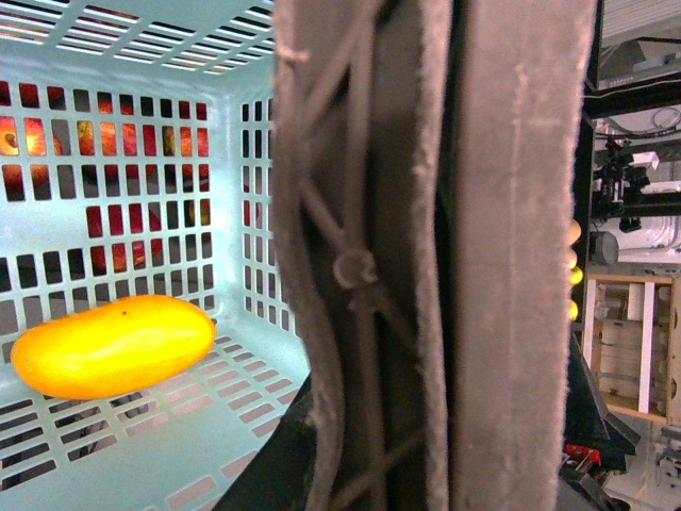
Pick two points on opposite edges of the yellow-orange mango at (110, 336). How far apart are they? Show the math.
Actual span: about 5.7 cm
Opposite edges: (101, 305), (128, 393)
Span in pixels = sqrt((128 - 101)^2 + (393 - 305)^2) = 92 px
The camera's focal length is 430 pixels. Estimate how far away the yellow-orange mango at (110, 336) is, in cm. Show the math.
Distance from the camera = focal length * actual span / span in pixels = 430 * 5.7 / 92 = 26.6 cm
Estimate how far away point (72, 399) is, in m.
0.266
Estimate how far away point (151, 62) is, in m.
0.262
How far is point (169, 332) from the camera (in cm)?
27.1
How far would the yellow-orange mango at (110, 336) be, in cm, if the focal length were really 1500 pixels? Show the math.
Distance from the camera = focal length * actual span / span in pixels = 1500 * 5.7 / 92 = 92.9 cm
